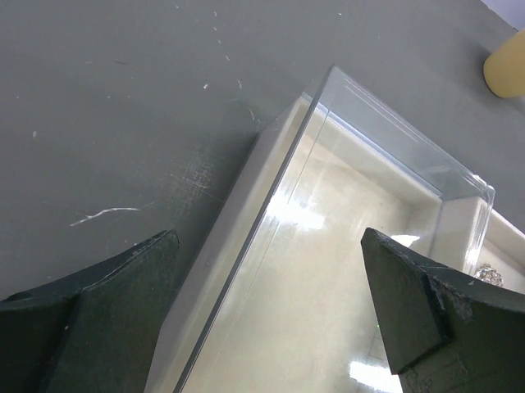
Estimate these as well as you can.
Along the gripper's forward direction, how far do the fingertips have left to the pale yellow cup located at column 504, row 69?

28.7 centimeters.

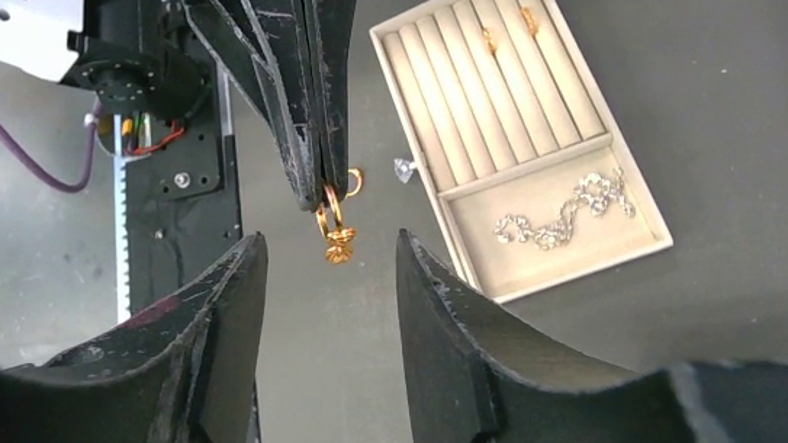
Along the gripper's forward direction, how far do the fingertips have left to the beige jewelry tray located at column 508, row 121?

21.0 centimeters.

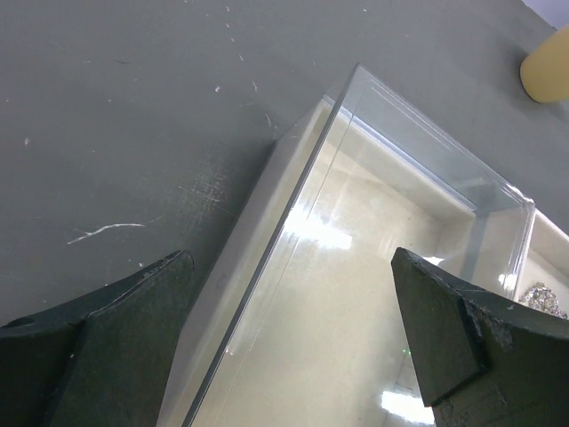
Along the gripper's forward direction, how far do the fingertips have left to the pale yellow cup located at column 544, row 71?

28.7 centimeters.

